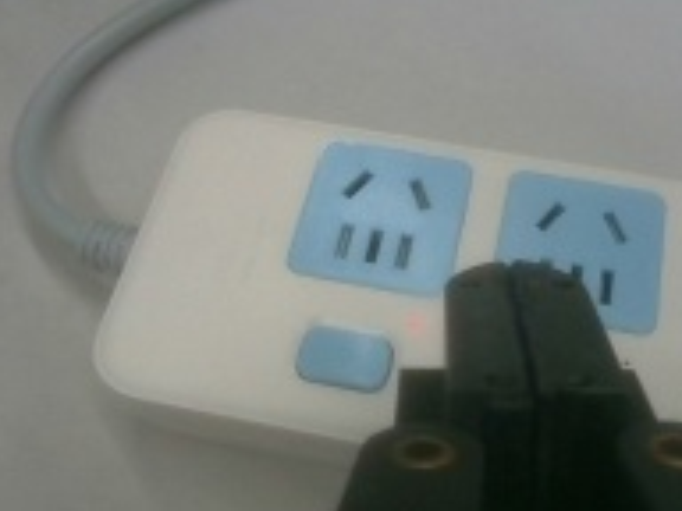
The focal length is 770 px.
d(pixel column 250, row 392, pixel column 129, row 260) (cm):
3.9
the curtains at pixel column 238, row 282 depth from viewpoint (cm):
not visible
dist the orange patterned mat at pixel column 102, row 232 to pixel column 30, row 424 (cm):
orange patterned mat not found
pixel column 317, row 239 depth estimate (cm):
16.2
